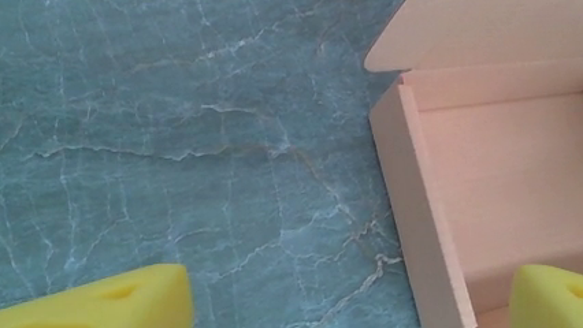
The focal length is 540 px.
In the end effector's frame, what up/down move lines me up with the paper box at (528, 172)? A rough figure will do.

Down by 9 centimetres

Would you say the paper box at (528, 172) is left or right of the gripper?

Right

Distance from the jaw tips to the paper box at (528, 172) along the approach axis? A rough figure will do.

About 17 centimetres

